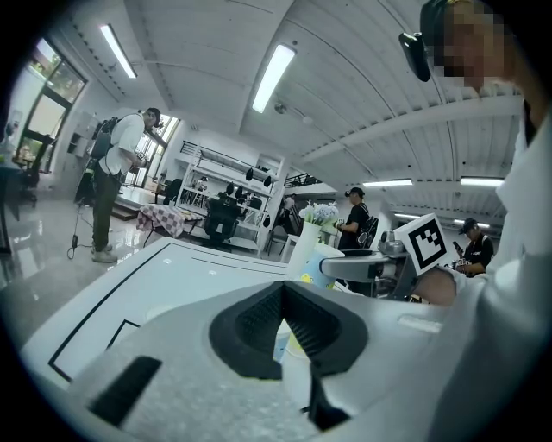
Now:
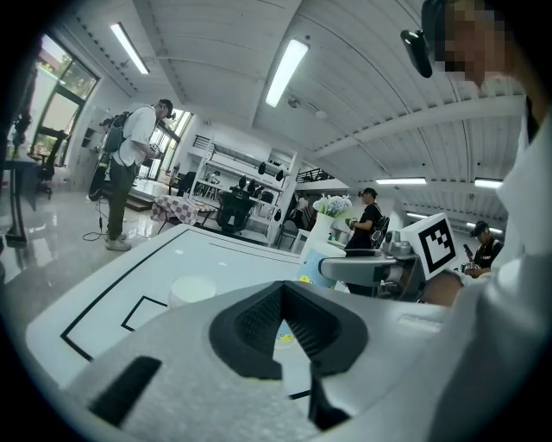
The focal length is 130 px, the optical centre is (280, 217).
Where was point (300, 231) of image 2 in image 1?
[290, 237]
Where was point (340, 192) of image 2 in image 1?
[327, 197]
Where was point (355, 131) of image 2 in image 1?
[341, 136]
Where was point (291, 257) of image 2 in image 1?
[278, 267]
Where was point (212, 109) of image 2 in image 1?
[199, 114]
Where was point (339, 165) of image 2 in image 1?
[326, 169]
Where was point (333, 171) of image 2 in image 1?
[320, 175]
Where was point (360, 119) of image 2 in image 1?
[346, 124]
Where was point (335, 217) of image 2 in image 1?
[321, 225]
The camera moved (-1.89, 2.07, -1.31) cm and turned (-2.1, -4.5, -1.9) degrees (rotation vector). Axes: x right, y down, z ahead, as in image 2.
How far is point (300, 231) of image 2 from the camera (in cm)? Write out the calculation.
Same point in image 1: (290, 237)
Lens distortion: small
Without the rotation = (290, 237) rotated by (2.1, 4.5, 1.9) degrees = (300, 233)
Parallax in y = 233 - 231 = 2 px, too small to triangulate
Depth by eye ≈ 238.1 cm
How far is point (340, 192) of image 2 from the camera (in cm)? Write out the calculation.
Same point in image 1: (327, 197)
Lens distortion: small
Without the rotation = (327, 197) rotated by (2.1, 4.5, 1.9) degrees = (340, 193)
Parallax in y = 193 - 192 = 1 px, too small to triangulate
Depth by eye ≈ 484.4 cm
